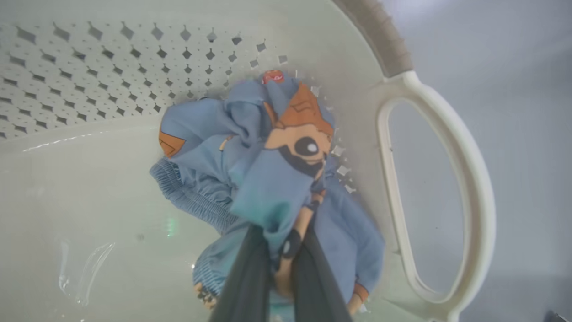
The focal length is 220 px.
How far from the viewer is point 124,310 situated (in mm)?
189

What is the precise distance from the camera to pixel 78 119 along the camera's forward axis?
0.545ft

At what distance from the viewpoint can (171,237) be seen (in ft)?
0.69

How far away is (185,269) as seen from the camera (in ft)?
0.69

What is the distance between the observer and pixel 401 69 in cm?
9.5

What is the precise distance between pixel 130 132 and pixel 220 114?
0.12 m

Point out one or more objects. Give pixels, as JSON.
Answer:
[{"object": "blue clothes", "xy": [274, 179]}]

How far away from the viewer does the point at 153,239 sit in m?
0.20

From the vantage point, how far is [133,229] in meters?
0.20

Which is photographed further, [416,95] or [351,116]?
[351,116]

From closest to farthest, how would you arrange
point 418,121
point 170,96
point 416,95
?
point 416,95 → point 170,96 → point 418,121

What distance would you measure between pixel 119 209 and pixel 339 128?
20.6 cm

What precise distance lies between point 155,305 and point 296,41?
241mm

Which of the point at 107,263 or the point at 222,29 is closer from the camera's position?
the point at 222,29

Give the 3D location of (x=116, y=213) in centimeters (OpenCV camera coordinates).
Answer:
(-15.3, 4.8, 19.9)

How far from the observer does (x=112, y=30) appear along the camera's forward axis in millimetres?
108

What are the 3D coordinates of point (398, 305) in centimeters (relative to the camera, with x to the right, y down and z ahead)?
(6.5, 8.3, 12.2)

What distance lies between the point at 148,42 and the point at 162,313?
8.60 inches
